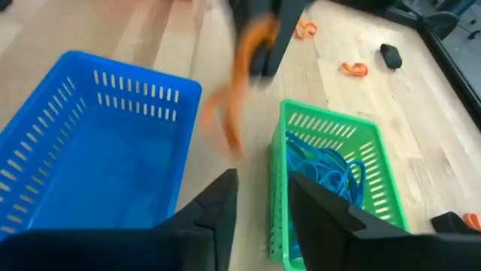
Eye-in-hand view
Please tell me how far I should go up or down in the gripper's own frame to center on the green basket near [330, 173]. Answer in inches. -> 2.3 down
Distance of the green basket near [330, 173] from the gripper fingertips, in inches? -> 5.5
